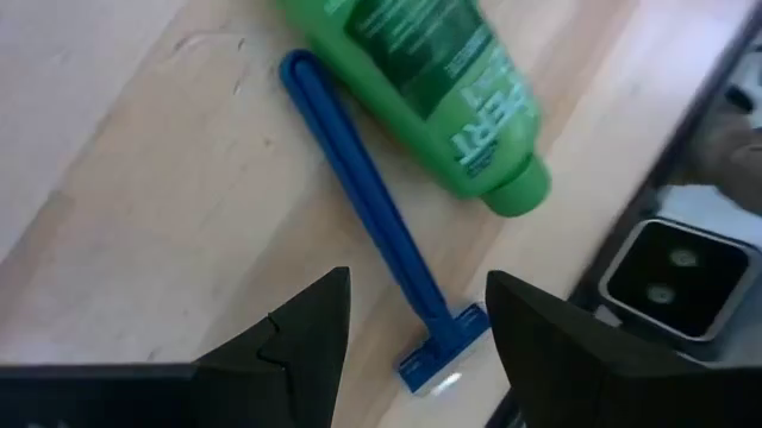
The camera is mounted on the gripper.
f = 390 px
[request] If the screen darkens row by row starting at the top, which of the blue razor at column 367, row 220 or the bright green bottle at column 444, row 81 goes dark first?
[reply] the bright green bottle
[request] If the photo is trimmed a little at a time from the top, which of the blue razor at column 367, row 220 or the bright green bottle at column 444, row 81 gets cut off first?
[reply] the bright green bottle
